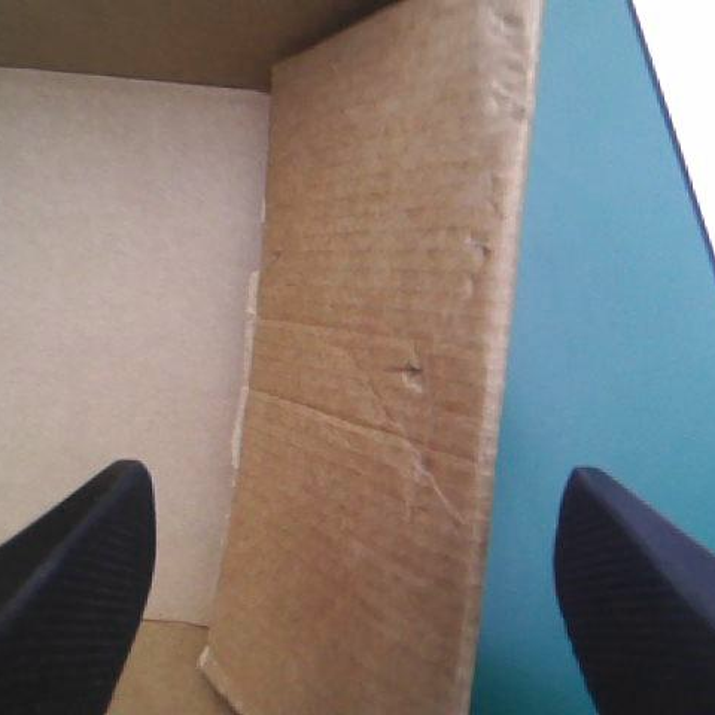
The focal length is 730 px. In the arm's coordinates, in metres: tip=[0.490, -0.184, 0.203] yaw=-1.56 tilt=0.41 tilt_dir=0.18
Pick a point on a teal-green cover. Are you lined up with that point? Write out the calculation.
Teal-green cover: at (629, 380)
Where the gripper would land: (377, 434)
Gap right in the picture ≈ 0.084 m
Gap up in the picture ≈ 0.020 m
Picture right, in the arm's axes = (cos(yaw), sin(yaw)) = (cos(-1.56), sin(-1.56)) = (0.011, -1.000)
Picture up, in the arm's axes = (-sin(yaw), cos(yaw)) = (1.000, 0.011)
Move = gap right × picture right + gap up × picture up = 0.084 × (0.011, -1.000) + 0.020 × (1.000, 0.011) = (0.021, -0.084) m
New position = tip + move = (0.490, -0.184) + (0.021, -0.084) = (0.511, -0.268) m
Distance to move = √(0.021² + (-0.084)²) = 0.087 m
Lined up (within 0.02 m)? 0.087 ≥ 0.02, so no
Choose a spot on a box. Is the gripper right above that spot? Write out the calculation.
Box: at (100, 291)
Where the gripper would land: (377, 434)
Gap right in the picture ≈ -0.095 m
Gap up in the picture ≈ 0.046 m
Picture right, in the arm's axes = (cos(yaw), sin(yaw)) = (cos(-1.56), sin(-1.56)) = (0.011, -1.000)
Picture up, in the arm's axes = (-sin(yaw), cos(yaw)) = (1.000, 0.011)
Move = gap right × picture right + gap up × picture up = -0.095 × (0.011, -1.000) + 0.046 × (1.000, 0.011) = (0.045, 0.096) m
New position = tip + move = (0.490, -0.184) + (0.045, 0.096) = (0.535, -0.088) m
Distance to move = √(0.045² + 0.096²) = 0.106 m
Lined up (within 0.02 m)? 0.106 ≥ 0.02, so no
